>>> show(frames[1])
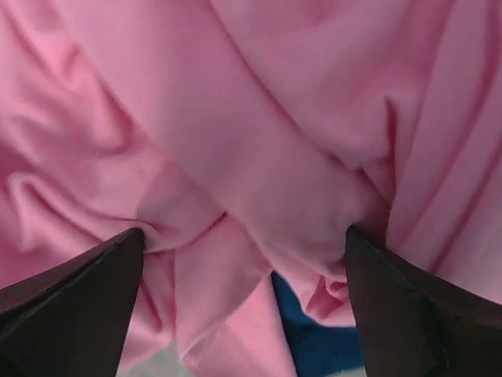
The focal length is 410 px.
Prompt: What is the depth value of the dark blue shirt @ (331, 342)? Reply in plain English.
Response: 17.6 centimeters from the camera.

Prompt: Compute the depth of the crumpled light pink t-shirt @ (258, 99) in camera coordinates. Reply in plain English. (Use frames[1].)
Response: 12.8 centimeters from the camera.

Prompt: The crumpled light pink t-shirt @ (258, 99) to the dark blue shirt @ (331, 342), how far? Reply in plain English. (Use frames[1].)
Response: About 11.1 centimeters apart.

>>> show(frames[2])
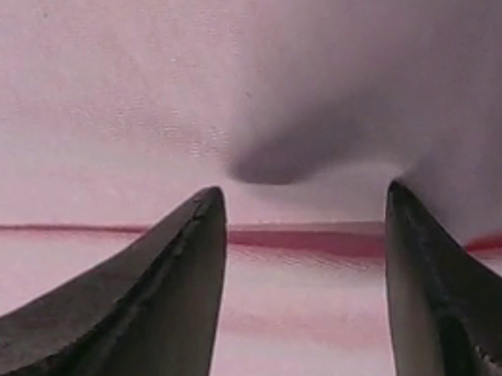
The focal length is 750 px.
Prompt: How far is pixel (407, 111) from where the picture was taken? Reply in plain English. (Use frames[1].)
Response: Looks like 12.2 centimeters.

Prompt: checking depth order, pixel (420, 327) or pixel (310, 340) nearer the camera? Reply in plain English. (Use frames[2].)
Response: It's pixel (420, 327).

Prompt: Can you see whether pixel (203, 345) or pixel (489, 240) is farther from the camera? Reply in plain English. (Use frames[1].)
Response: Pixel (203, 345), I'd say.

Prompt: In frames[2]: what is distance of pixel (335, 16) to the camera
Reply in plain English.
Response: That's 11.8 centimeters.

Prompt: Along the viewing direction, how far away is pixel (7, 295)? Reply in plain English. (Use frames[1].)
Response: Around 8.8 centimeters.

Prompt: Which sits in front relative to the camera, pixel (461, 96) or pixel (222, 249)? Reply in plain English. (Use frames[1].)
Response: Pretty sure it's pixel (461, 96).

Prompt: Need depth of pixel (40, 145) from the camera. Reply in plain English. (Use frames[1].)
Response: Looks like 15.3 centimeters.

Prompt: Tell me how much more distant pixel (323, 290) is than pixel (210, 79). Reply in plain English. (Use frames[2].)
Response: The gap is 3.6 centimeters.

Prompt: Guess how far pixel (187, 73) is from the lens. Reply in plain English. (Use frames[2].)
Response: The camera is 13.9 centimeters from pixel (187, 73).

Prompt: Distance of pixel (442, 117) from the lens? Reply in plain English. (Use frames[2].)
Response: About 12.6 centimeters from the camera.

